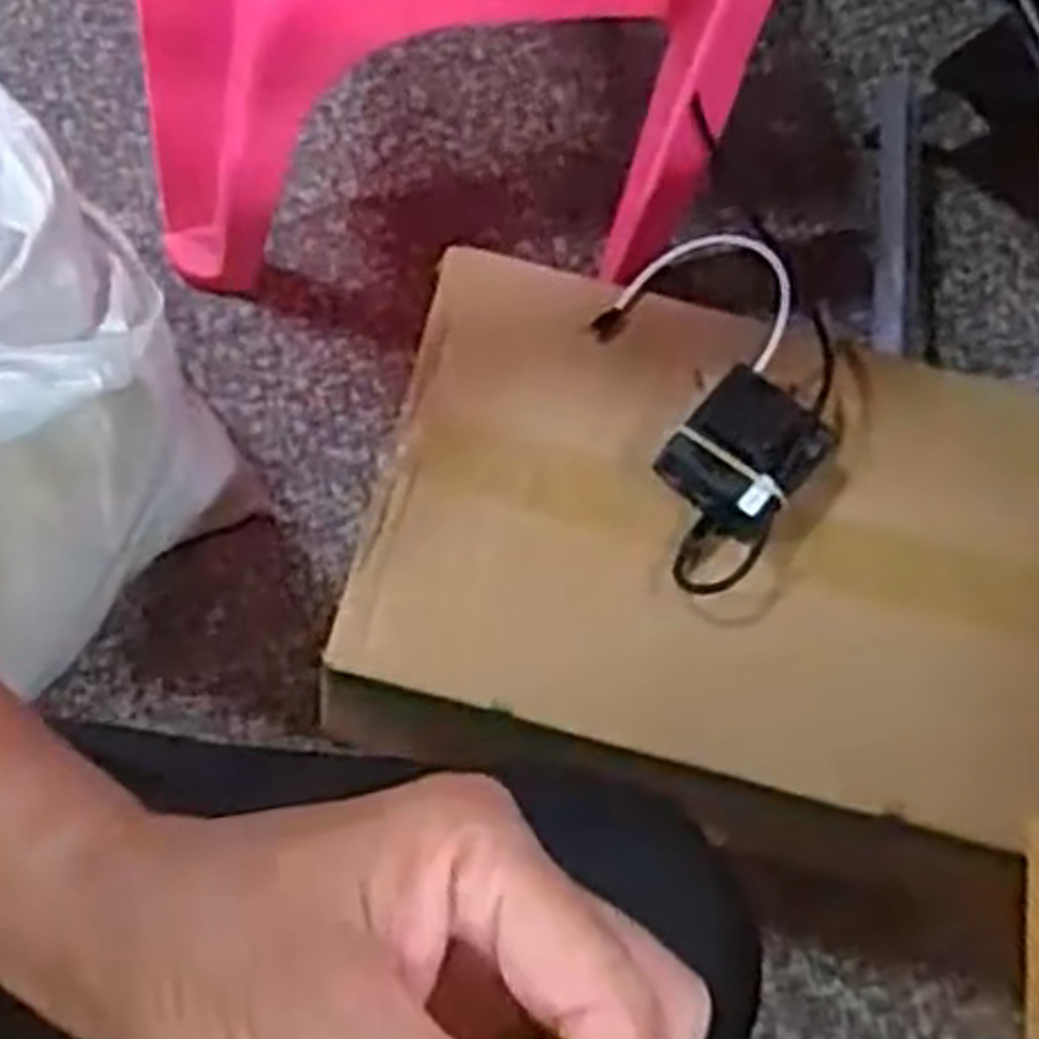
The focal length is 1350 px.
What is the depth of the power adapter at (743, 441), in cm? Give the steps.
Endpoints: (802, 397), (700, 528)
Physical size ≈ 9.5 cm
Apparent size = √((802 - 700)² + (528 - 397)²) = 166 px
Distance = focal length · physical size / apparent size = 1350 · 9.5 / 166 = 77.3 cm
